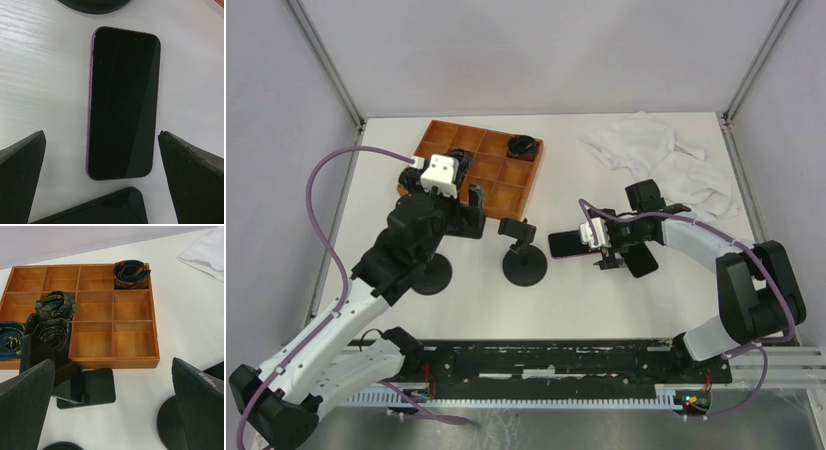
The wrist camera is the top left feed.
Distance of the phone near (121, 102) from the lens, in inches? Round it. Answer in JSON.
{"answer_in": 8}
